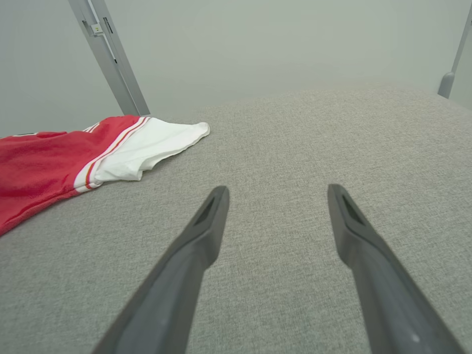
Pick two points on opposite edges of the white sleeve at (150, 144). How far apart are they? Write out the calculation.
Physical size: about 13.0 cm
Edge pixels: (96, 180), (182, 124)
Size in pixels = sqrt((182 - 96)^2 + (180 - 124)^2) = 103 px
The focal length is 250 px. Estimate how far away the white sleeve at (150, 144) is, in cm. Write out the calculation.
Depth = focal length * physical size / size in pixels = 250 * 13.0 / 103 = 31.6 cm
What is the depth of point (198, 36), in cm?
62.7
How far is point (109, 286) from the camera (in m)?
0.17
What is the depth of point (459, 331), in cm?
14.2
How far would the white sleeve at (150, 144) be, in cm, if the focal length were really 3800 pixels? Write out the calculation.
Depth = focal length * physical size / size in pixels = 3800 * 13.0 / 103 = 479.6 cm
